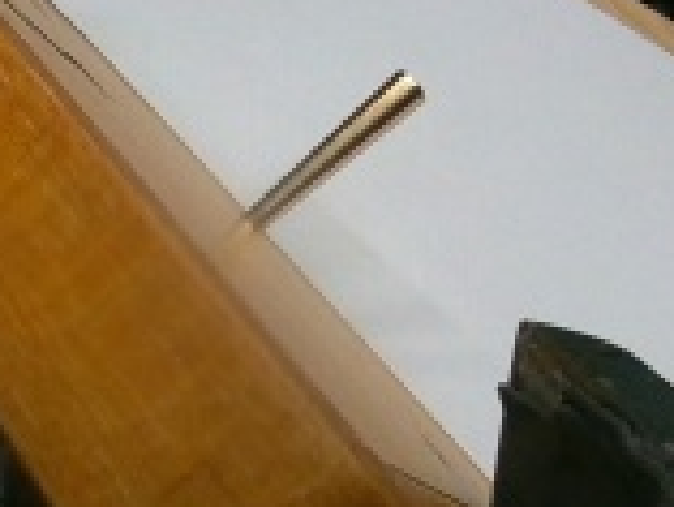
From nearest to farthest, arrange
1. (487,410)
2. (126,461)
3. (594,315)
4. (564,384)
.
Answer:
(126,461)
(564,384)
(487,410)
(594,315)

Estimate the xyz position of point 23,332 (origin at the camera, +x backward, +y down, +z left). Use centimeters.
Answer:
(-6.8, 0.6, 2.4)

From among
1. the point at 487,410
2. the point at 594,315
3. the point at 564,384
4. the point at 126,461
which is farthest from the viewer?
the point at 594,315

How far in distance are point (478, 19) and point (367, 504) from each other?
32.3 cm

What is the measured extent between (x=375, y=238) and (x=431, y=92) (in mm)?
85

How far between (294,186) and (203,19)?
0.413ft

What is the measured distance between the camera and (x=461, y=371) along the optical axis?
21.3cm

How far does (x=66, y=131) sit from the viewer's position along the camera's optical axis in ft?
0.239

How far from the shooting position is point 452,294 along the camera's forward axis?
0.233 metres

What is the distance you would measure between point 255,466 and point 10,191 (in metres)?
0.030

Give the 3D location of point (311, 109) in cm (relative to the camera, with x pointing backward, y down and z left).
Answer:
(-27.6, -4.1, 0.9)

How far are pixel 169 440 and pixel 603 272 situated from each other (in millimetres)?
215

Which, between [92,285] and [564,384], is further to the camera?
[564,384]

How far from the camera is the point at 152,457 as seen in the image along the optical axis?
0.063m

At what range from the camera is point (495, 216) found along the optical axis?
0.266 m

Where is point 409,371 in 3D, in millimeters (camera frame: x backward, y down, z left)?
(-207, 26, -15)

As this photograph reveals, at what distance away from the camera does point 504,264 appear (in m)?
0.249

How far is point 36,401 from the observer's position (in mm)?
67

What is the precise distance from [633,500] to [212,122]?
0.194 m

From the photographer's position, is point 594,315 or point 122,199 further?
point 594,315

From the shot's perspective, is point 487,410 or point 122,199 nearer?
point 122,199

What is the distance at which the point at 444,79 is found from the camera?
317mm

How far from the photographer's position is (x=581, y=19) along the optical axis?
0.395 metres
